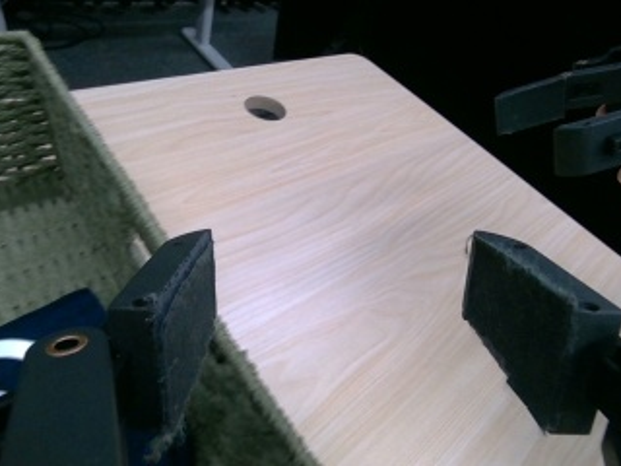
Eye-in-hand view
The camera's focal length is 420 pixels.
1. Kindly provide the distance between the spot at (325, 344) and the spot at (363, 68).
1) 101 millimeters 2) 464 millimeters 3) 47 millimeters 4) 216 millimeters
2)
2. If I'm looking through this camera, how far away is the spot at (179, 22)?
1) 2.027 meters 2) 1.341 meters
1)
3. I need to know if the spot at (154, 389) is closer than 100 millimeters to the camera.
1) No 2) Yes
2)
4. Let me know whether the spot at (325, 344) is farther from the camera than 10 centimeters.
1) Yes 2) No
1)
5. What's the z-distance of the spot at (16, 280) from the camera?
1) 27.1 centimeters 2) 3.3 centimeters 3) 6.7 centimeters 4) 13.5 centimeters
1)
